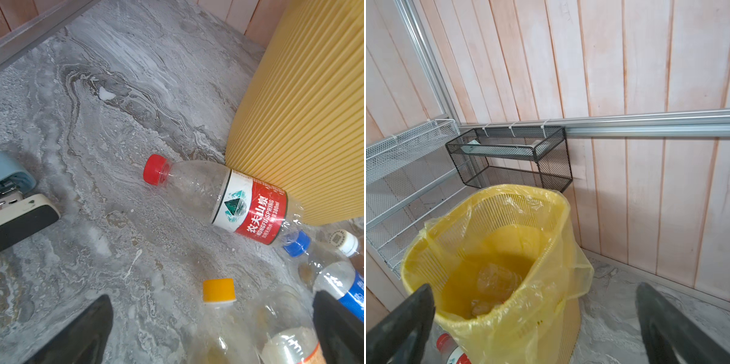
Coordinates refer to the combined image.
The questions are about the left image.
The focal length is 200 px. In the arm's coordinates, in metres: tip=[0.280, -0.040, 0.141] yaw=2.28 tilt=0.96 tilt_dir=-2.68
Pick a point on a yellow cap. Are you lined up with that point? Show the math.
Yellow cap: pixel (219, 290)
Spot straight below the gripper: (167, 299)
Error right in the image ≈ 0.039 m
Error up in the image ≈ 0.007 m
Image right, in the arm's axes = (cos(yaw), sin(yaw)) = (cos(2.28), sin(2.28)) = (-0.651, 0.759)
Image up, in the arm's axes = (-sin(yaw), cos(yaw)) = (-0.759, -0.651)
Move = error right · image right + error up · image up = 0.039 · (-0.651, 0.759) + 0.007 · (-0.759, -0.651) = (-0.031, 0.025) m
New position = tip + move = (0.280, -0.040) + (-0.031, 0.025) = (0.249, -0.015) m
Distance to move = √((-0.031)² + 0.025²) = 0.040 m
Lined up (within 0.02 m)? 0.040 ≥ 0.02, so no
